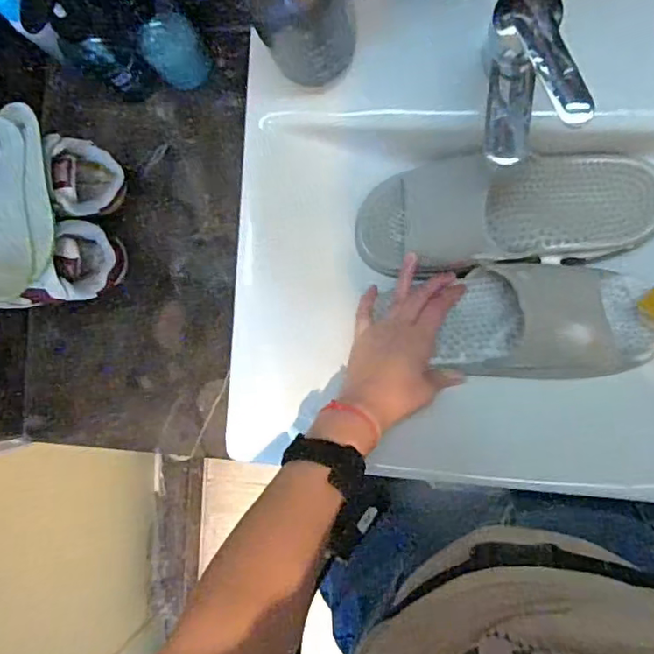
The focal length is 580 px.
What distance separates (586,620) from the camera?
30.5 centimetres

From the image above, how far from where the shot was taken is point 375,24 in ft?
1.718

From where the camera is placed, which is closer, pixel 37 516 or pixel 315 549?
pixel 315 549

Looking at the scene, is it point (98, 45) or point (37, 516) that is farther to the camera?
point (37, 516)

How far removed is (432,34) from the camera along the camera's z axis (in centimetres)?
53.5

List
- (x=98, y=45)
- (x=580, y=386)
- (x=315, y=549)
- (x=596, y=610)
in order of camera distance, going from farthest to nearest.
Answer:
(x=98, y=45) → (x=580, y=386) → (x=315, y=549) → (x=596, y=610)

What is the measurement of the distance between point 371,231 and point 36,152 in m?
0.328

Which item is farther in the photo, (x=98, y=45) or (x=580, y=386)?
(x=98, y=45)

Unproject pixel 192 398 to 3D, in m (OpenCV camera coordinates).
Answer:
(-0.154, 0.083, 0.669)

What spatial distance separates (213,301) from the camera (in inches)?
27.00

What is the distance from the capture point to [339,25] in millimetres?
474

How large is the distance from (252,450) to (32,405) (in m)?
0.318

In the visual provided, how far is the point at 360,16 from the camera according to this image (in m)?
0.517

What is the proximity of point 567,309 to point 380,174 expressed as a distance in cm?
22.0

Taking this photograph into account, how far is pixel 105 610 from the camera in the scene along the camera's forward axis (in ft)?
3.534

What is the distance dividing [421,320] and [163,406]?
0.335m

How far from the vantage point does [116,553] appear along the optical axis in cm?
110.9

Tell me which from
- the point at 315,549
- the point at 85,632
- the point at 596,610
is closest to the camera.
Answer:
the point at 596,610

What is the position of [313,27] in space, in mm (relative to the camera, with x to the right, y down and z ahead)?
(-9, -224, 445)

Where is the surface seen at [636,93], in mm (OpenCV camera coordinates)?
(274, -206, 513)

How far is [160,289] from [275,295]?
0.658 feet

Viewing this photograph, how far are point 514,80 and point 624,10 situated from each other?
5.45 inches

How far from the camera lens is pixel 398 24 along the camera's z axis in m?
0.528
